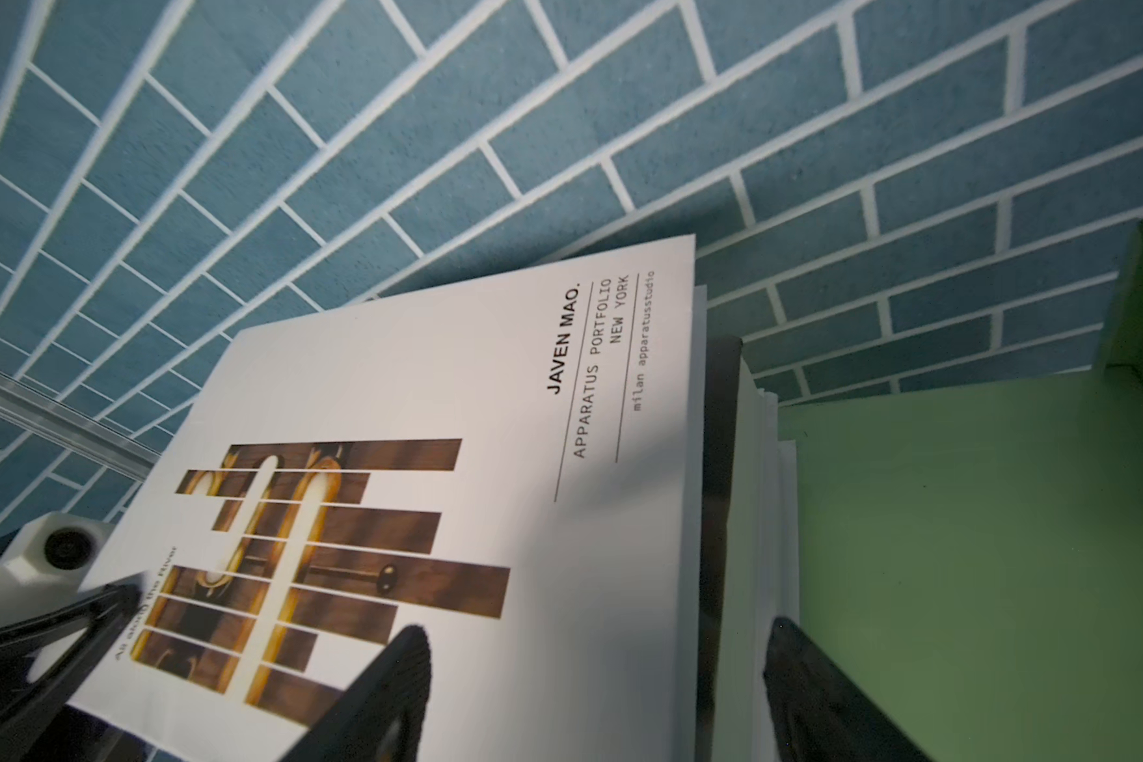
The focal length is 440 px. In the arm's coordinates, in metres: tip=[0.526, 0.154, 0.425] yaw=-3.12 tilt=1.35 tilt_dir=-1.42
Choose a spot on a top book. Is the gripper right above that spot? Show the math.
Top book: pixel (429, 459)
Spot straight below the gripper: (631, 678)
Gap right in the image ~ -0.065 m
Gap up in the image ~ 0.074 m
Image right, in the arm's axes = (cos(yaw), sin(yaw)) = (cos(-3.12), sin(-3.12)) = (-1.000, -0.022)
Image up, in the arm's axes = (-sin(yaw), cos(yaw)) = (0.022, -1.000)
Move = gap right * image right + gap up * image up = -0.065 * (-1.000, -0.022) + 0.074 * (0.022, -1.000) = (0.067, -0.073) m
Goal = tip + move = (0.526, 0.154) + (0.067, -0.073) = (0.593, 0.081) m
Distance to move = sqrt(0.067**2 + (-0.073)**2) = 0.099 m
Lined up (within 0.02 m)? 0.099 >= 0.02, so no
